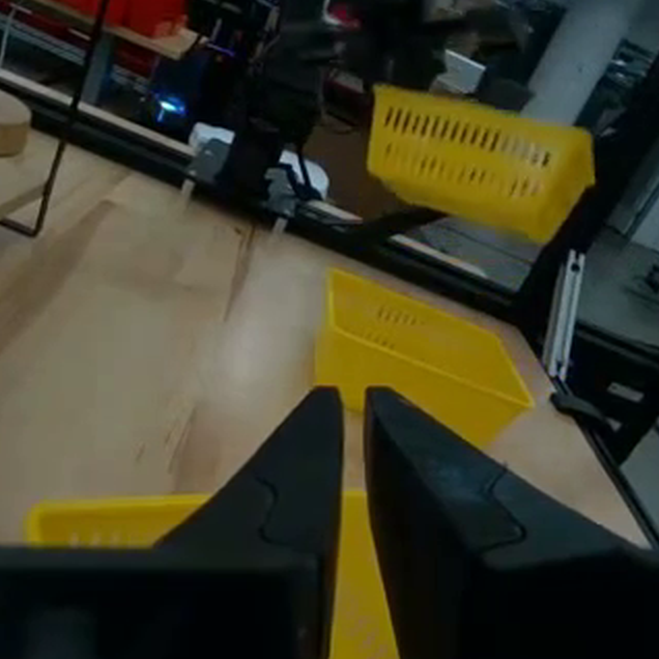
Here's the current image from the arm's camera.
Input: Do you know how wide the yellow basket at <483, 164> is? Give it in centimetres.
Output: 7.7 centimetres or so.
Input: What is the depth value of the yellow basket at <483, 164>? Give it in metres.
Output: Depth: 0.471 metres.
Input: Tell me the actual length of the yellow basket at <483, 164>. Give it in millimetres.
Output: 153 millimetres end to end.
